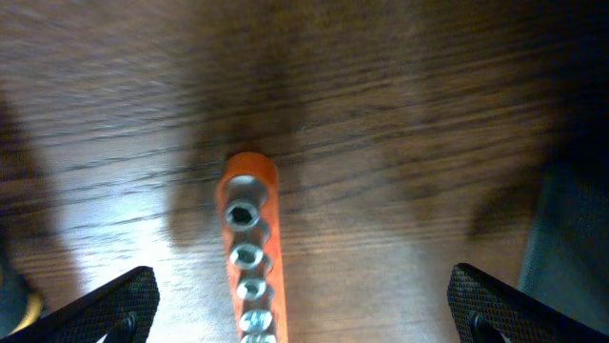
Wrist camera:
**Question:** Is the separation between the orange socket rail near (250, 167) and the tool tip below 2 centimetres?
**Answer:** No.

